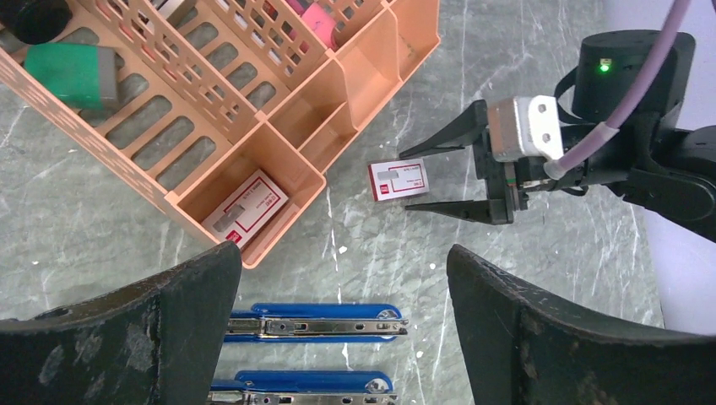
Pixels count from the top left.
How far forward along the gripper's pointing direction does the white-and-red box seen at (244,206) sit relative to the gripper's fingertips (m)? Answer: 0.11 metres
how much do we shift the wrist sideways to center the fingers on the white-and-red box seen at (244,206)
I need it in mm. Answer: 90 millimetres to the left
